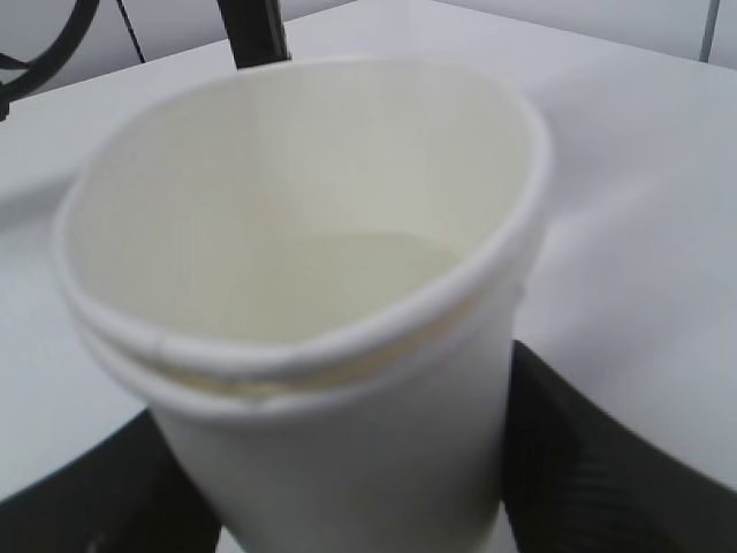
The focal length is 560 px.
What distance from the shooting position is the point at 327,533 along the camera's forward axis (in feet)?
0.26

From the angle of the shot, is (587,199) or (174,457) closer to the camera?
(174,457)

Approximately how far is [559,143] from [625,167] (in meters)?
0.05

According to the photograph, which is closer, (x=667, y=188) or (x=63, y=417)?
(x=63, y=417)

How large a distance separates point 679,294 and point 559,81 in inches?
9.28

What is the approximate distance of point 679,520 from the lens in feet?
0.21

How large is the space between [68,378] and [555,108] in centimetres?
31.8

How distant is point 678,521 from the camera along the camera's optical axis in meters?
0.06

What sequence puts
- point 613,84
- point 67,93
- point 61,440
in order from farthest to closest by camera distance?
point 67,93 > point 613,84 > point 61,440

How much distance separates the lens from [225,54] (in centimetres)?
62.2

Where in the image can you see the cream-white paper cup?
(334,346)

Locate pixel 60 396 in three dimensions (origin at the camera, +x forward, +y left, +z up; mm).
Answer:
(231, 126, -57)

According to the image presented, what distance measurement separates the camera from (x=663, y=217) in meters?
0.26

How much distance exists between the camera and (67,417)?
0.22 metres

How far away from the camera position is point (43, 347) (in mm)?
259

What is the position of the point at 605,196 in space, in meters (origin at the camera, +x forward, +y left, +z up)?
(0.281, -0.116, 0.029)

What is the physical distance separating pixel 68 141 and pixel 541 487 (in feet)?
1.64

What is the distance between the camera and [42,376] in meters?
0.24
